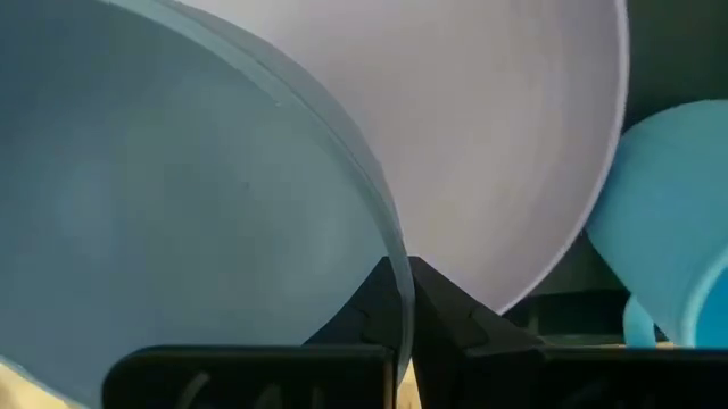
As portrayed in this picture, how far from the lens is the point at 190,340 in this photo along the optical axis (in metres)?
0.14

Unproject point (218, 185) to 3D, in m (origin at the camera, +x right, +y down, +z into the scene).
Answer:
(-0.052, -0.007, 0.131)

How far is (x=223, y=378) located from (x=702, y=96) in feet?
0.70

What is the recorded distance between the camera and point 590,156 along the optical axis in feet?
0.50

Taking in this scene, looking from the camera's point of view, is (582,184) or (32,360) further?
(582,184)

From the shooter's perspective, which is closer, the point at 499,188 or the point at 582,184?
the point at 582,184

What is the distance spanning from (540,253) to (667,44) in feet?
0.34

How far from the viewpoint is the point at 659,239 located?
0.13 meters

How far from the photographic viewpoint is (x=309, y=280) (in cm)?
13.6

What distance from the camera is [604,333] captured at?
207 millimetres

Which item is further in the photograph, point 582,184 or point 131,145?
point 582,184

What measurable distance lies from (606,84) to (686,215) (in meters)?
0.06

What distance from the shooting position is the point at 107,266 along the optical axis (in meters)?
0.14

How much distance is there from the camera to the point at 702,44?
15.4 centimetres

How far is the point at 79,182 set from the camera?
0.421 ft

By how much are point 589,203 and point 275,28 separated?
156 millimetres

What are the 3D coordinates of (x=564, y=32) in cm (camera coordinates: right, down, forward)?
(7.8, -6.8, 14.3)

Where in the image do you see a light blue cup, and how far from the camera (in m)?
(671, 205), 0.125 m
